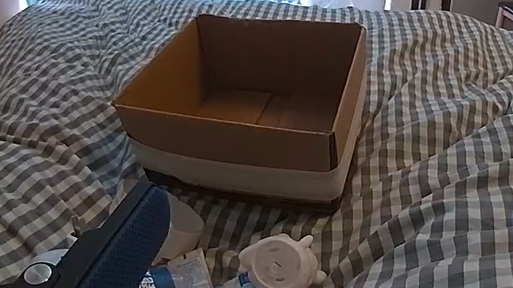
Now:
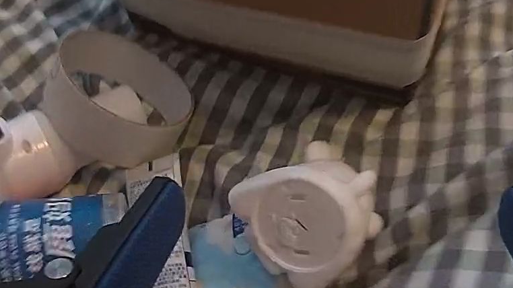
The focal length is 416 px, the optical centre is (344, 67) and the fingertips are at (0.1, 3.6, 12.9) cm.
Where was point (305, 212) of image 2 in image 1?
[279, 257]
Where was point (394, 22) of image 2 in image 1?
[316, 164]
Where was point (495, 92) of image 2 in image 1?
[387, 196]
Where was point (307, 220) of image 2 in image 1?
[280, 261]
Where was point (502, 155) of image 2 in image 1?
[387, 225]
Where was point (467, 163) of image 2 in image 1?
[370, 234]
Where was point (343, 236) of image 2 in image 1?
[299, 267]
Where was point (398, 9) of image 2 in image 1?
[316, 155]
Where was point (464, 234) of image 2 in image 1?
[370, 267]
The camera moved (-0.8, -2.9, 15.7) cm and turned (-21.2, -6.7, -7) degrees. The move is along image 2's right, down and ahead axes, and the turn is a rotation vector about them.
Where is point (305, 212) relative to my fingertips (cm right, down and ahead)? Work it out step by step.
Match in image 1: (279, 257)
Lens distortion: too large to triangulate
Estimated depth: about 14.0 cm
Right of the camera: about -1.4 cm
Down from the camera: about 5.1 cm
From the fingertips = (right, down, depth) - fingertips = (-1.4, 5.1, 14.0) - (0.1, 3.6, 12.9) = (-1.5, 1.5, 1.1) cm
Between the fingers? maybe
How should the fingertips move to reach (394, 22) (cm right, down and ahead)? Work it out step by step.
Match in image 1: (316, 164)
Lens distortion: too large to triangulate
Estimated depth: about 18.8 cm
Right of the camera = (x - centre x) * depth / focal length = (394 - 344) * 18.8 / 416 = 2.3 cm
Down from the camera = (y - centre y) * depth / focal length = (22 - 67) * 18.8 / 416 = -2.0 cm
From the fingertips = (right, down, depth) - fingertips = (2.3, -2.0, 18.8) - (0.1, 3.6, 12.9) = (2.2, -5.6, 5.9) cm
Between the fingers? no
